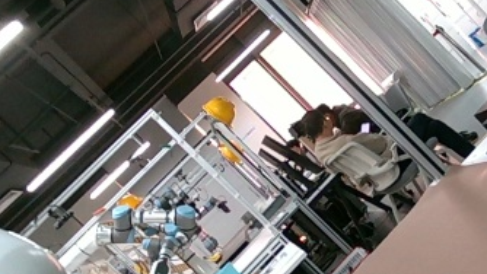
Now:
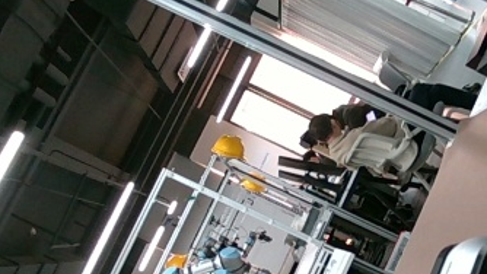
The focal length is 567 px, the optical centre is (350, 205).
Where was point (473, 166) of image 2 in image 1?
[450, 212]
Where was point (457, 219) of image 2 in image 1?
[419, 256]
